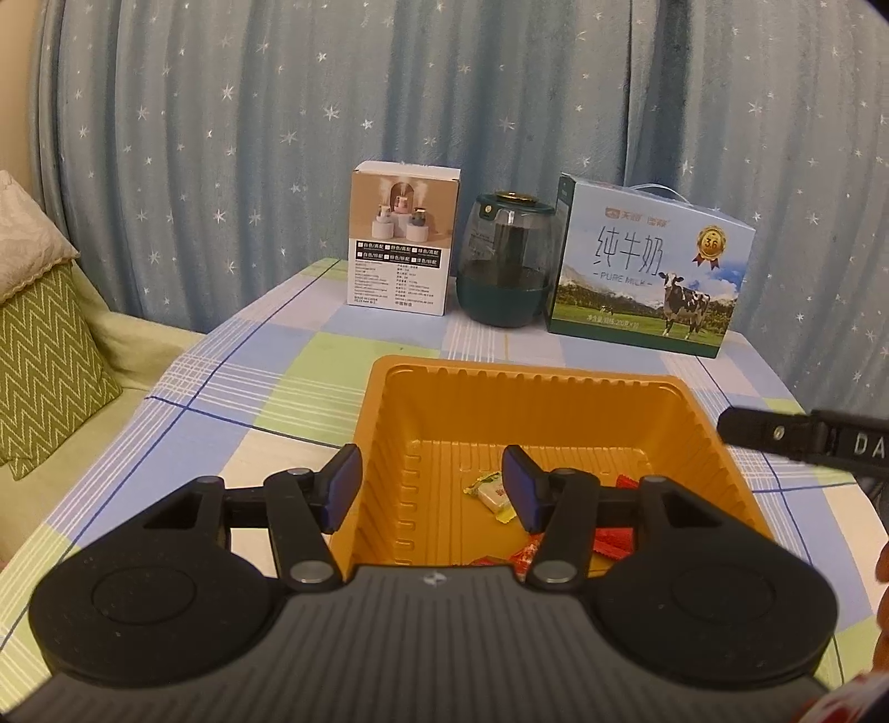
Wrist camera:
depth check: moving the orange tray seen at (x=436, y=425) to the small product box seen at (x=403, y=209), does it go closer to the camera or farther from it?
Farther.
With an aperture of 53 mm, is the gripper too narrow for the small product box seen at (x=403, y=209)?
Yes.
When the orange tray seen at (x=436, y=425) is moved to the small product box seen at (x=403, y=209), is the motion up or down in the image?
Up.
